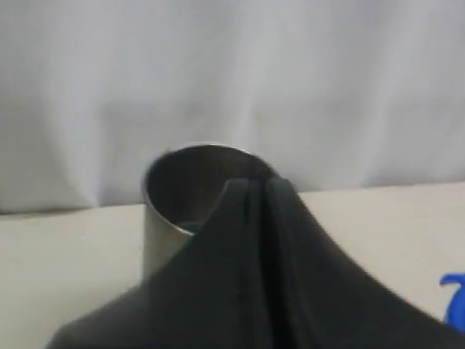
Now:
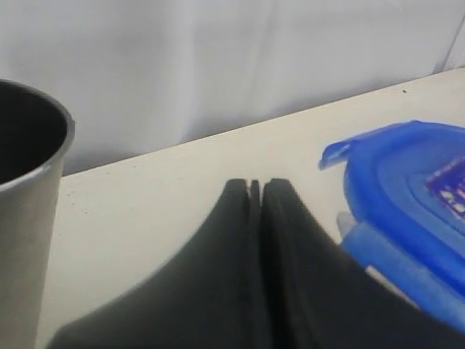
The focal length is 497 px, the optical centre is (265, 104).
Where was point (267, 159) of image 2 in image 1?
[434, 223]
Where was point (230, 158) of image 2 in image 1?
[400, 213]
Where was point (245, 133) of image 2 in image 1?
[420, 191]
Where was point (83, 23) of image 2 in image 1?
[306, 90]
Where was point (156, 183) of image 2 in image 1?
[334, 219]
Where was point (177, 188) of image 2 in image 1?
[350, 228]
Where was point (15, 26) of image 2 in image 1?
[261, 89]
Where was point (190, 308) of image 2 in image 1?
on the gripper
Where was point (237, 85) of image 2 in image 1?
[421, 148]
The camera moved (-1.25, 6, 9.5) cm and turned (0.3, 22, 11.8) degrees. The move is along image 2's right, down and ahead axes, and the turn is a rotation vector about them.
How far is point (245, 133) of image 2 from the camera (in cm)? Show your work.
In image 1: (420, 191)
Lens distortion: small
Corrected for the turn = (420, 191) rotated by (-0.3, -22, -11.8) degrees = (240, 177)
Disparity in y = 177 - 133 = 44 px
Pixels from centre = 177 - 104 = 73 px
Depth = (focal length * move down - pixels from centre * move ahead) / disparity = (497 * 6 - 73 * 9.5) / 44 = (2982 - 693.5) / 44 = 2288.5 / 44 = 52.0 cm
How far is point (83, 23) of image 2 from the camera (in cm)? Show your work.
In image 1: (306, 90)
Lens distortion: small
Corrected for the turn = (306, 90) rotated by (-0.3, -22, -11.8) degrees = (108, 104)
Disparity in y = 104 - 23 = 81 px
Pixels from centre = 104 - 104 = 0 px
Depth = (focal length * move down - pixels from centre * move ahead) / disparity = (497 * 6 - 0 * 9.5) / 81 = (2982 - 0) / 81 = 2982 / 81 = 36.8 cm
